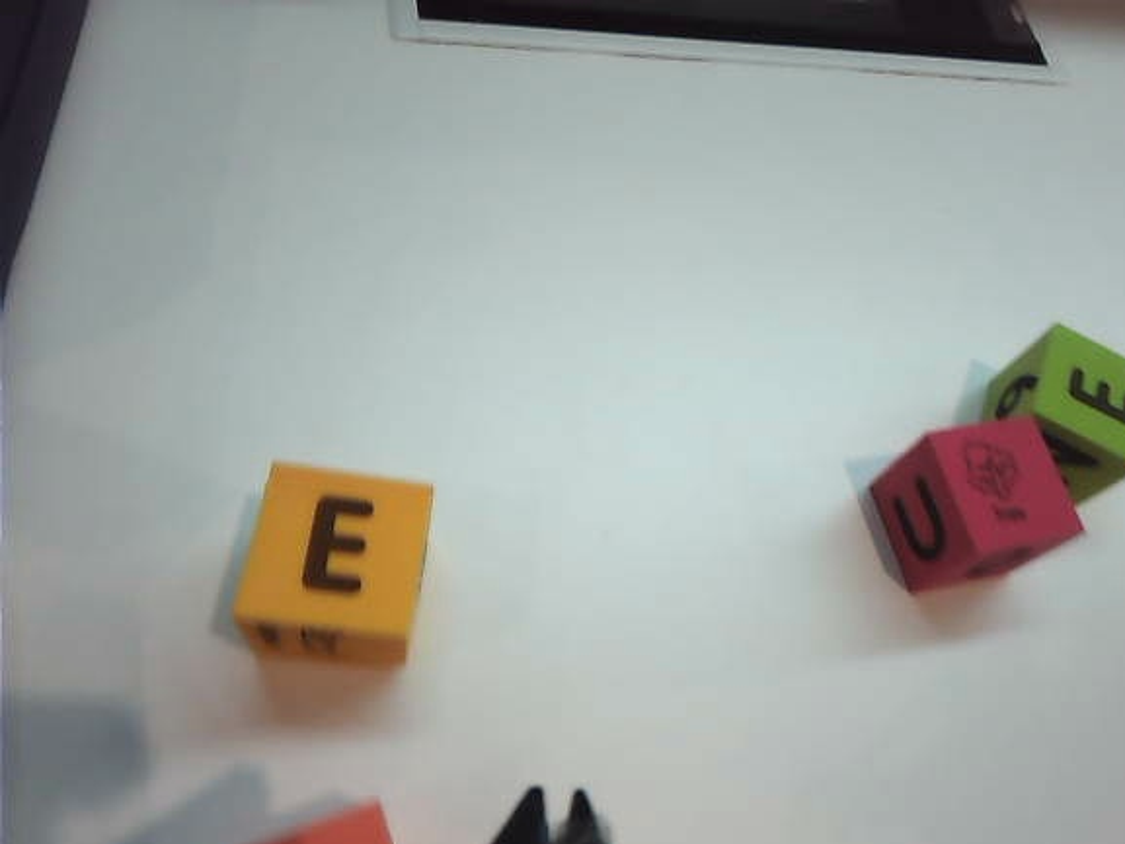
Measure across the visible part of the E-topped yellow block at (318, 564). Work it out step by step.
True size ~ 5.0 cm
Endpoints: (250, 554), (419, 579)
Size in the image = sqrt((419 - 250)**2 + (579 - 554)**2) = 171 px
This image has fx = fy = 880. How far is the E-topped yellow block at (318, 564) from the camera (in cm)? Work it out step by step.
Depth = focal length * true size / size in the image = 880 * 5.0 / 171 = 25.7 cm
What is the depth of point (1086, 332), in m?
0.457
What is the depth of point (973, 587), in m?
0.378
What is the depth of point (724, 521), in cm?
36.4
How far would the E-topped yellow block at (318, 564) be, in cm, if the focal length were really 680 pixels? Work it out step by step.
Depth = focal length * true size / size in the image = 680 * 5.0 / 171 = 19.9 cm
